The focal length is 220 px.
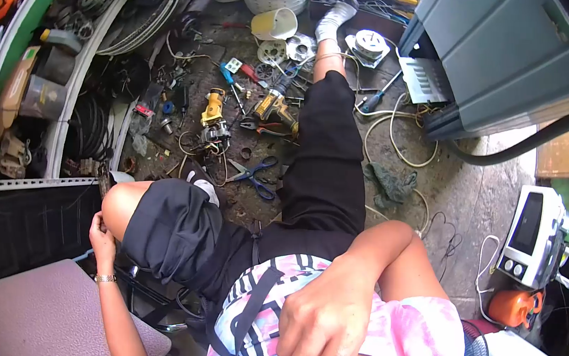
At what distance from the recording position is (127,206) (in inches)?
12.15

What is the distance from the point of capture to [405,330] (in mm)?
164

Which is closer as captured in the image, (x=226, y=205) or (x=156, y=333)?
(x=156, y=333)

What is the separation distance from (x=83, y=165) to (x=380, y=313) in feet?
3.642

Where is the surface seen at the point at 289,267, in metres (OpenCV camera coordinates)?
(0.008, 0.143, 0.332)

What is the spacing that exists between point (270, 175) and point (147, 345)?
2.313ft

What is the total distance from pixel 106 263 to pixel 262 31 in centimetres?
89.5

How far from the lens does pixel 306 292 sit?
0.177 meters

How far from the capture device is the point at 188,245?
371mm

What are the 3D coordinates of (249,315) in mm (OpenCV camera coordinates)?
(-40, 160, 218)

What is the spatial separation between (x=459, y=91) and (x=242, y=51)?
2.583 ft

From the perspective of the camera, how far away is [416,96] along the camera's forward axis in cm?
60.6

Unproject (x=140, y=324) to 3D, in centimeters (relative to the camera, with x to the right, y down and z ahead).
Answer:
(-45.0, 45.7, 45.8)

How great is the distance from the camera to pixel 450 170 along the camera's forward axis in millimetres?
692

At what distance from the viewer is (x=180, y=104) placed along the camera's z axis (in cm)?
76.5

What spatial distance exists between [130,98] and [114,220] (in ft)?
2.328

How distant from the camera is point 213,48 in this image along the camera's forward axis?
2.543ft

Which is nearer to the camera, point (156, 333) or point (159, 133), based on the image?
point (156, 333)

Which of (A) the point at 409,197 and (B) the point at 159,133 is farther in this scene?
(B) the point at 159,133

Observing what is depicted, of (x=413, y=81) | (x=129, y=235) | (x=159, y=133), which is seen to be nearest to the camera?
(x=129, y=235)

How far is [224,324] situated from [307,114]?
19.19 inches

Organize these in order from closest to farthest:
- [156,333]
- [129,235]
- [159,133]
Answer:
1. [129,235]
2. [156,333]
3. [159,133]

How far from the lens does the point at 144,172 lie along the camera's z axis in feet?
2.704
